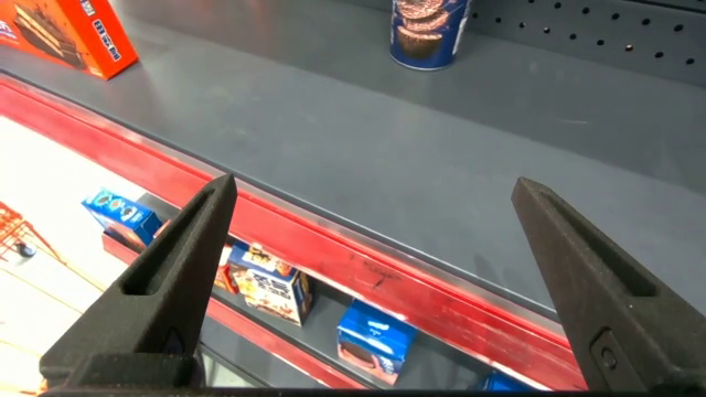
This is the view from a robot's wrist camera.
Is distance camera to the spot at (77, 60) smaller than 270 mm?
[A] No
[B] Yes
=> [A] No
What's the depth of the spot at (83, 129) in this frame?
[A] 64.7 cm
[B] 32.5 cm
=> [B] 32.5 cm
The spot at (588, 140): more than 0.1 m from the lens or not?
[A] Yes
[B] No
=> [A] Yes
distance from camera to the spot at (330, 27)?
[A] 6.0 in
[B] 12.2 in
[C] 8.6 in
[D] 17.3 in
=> [D] 17.3 in
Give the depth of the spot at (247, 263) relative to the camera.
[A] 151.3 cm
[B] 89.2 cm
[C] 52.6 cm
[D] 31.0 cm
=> [C] 52.6 cm
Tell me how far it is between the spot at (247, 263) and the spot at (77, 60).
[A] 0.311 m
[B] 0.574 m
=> [A] 0.311 m
